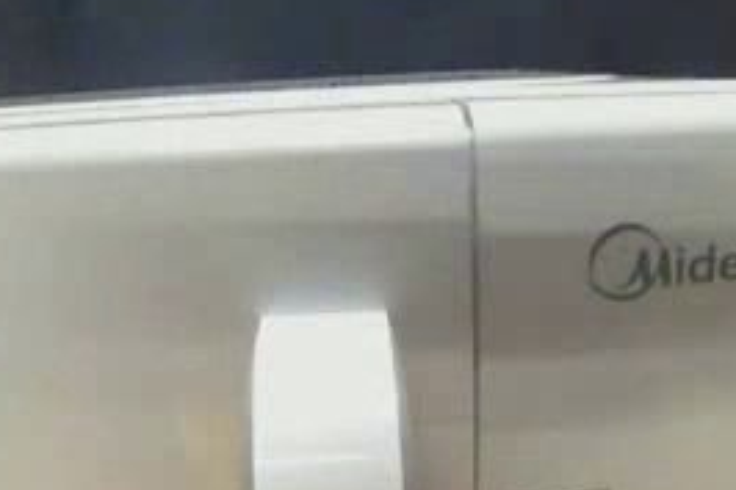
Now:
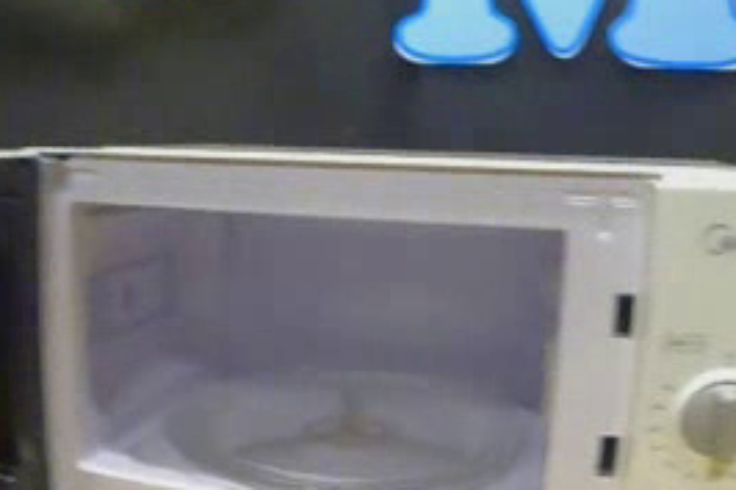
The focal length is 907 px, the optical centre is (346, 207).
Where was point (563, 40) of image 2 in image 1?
out of view
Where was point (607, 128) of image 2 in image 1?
[348, 36]
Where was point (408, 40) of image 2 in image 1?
out of view
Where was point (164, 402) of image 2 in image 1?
out of view
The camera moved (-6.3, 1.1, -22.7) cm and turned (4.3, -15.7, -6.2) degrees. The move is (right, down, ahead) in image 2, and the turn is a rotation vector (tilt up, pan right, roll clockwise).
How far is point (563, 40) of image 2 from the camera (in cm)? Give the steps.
Same point in image 1: out of view, so can't triangulate
Depth ≈ 77.8 cm
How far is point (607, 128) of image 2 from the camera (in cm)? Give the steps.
Same point in image 1: (348, 36)
Lens distortion: too large to triangulate
Depth ≈ 76.8 cm
